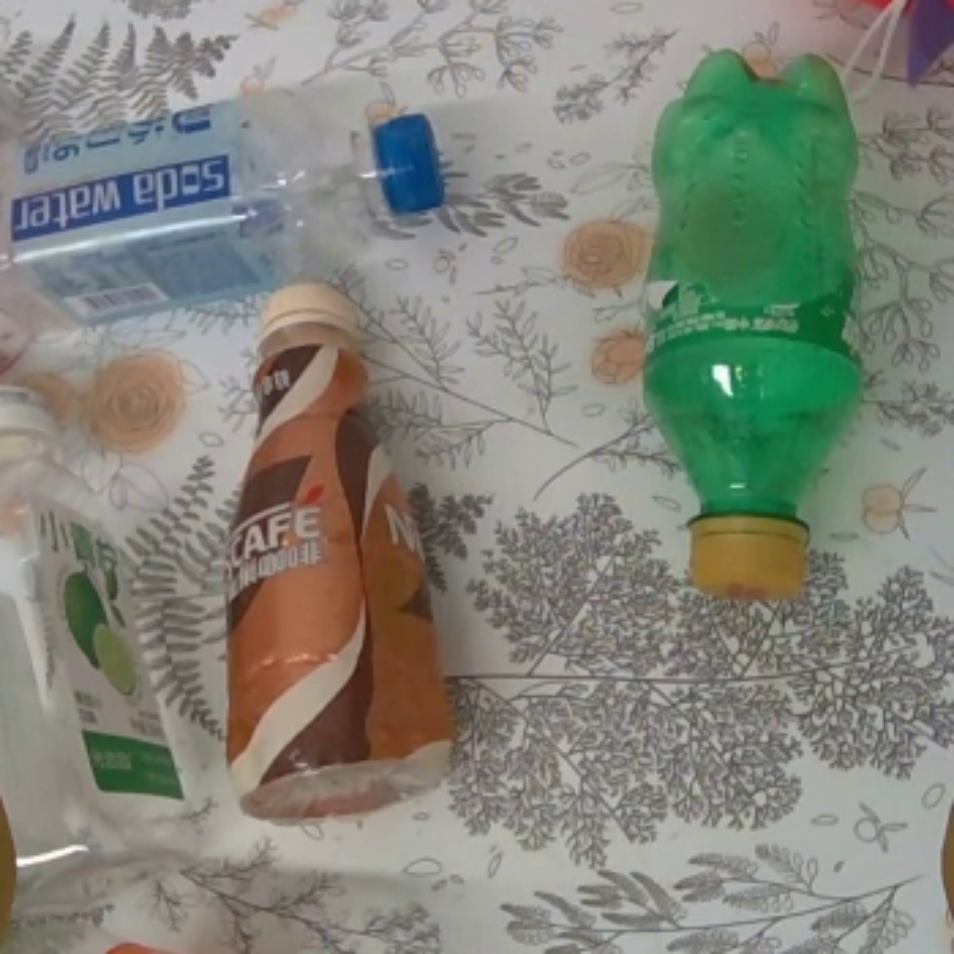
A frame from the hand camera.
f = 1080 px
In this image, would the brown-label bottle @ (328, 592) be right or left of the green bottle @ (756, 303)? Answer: Left
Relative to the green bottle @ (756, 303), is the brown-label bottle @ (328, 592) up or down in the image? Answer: Down
